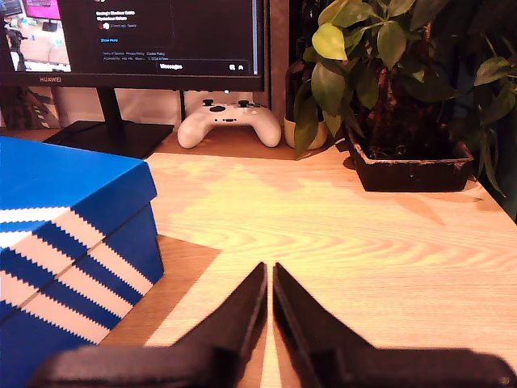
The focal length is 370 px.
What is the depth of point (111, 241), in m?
0.253
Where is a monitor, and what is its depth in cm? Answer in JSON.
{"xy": [178, 44], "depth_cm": 42.6}
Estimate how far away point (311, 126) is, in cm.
49.8
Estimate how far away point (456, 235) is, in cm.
36.3
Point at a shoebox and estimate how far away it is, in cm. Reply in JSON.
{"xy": [79, 255], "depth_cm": 23.0}
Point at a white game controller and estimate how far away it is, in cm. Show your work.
Position in the image: (243, 113)
Edge pixels: (181, 124), (277, 122)
Size in pixels = sqrt((277 - 181)^2 + (124 - 122)^2) = 96 px
True size: about 14.9 cm
Depth = focal length * true size / size in pixels = 370 * 14.9 / 96 = 57.4 cm
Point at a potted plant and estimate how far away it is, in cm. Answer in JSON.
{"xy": [393, 60], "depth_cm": 34.9}
